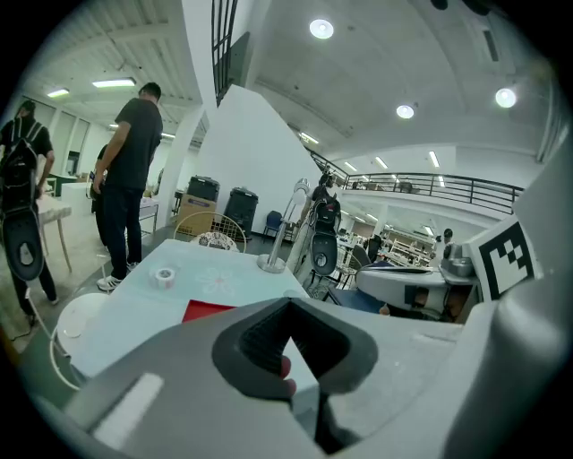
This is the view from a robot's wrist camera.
Distance from the spot at pixel (x=251, y=238) to the point at (x=207, y=310)?

2.68 m

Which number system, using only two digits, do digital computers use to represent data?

The binary system

The point at (x=207, y=310) vs the spot at pixel (x=363, y=316), which is nearer the lens?

the spot at pixel (x=363, y=316)

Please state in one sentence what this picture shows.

The picture shows a fisheye view from a gripper facing a pale table in a large, bright indoor workspace with people standing in the background.

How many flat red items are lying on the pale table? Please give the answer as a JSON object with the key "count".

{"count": 1}

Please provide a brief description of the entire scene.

A gripper with dark jaws is held before a pale table bearing a roll of tape, a flat red item and a white lamp-like object. Behind it is a spacious white room with people standing on the left, black cases near a wall and a railed upper level. Ceiling lights illuminate the space, and a black-and-white square marker is visible on the right.

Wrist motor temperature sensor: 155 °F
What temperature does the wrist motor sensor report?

155 °F

